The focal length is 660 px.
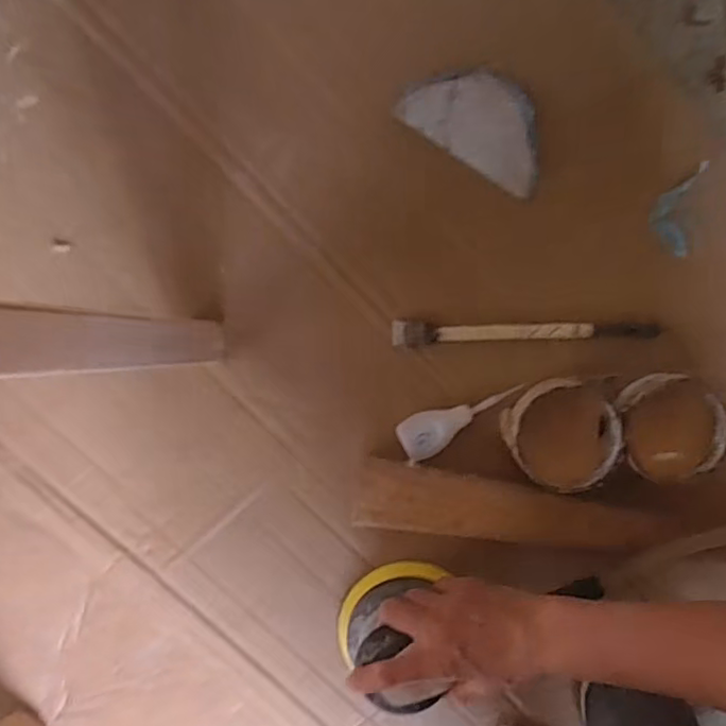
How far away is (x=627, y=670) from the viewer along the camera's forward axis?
0.359 m

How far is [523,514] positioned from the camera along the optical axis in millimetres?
506

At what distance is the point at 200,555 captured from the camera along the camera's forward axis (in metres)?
0.549

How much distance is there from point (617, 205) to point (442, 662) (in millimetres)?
366

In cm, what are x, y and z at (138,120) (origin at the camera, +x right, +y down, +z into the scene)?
(-15.6, -16.8, 53.7)

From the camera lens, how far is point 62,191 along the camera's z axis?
0.546 meters

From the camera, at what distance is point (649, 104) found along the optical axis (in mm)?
509

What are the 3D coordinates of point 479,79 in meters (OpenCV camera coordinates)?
(0.088, -0.203, 0.514)

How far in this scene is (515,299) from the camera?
544mm

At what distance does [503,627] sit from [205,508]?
262 millimetres

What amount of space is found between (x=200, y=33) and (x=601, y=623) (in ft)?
1.617

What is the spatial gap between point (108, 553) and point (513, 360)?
0.361 metres

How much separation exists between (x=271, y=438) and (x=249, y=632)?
0.165m

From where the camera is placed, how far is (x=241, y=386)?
546mm

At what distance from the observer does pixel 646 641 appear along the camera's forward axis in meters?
0.353

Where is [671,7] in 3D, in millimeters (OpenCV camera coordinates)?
(230, -259, 509)

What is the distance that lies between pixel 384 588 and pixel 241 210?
316 mm

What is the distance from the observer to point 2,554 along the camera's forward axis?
21.82 inches
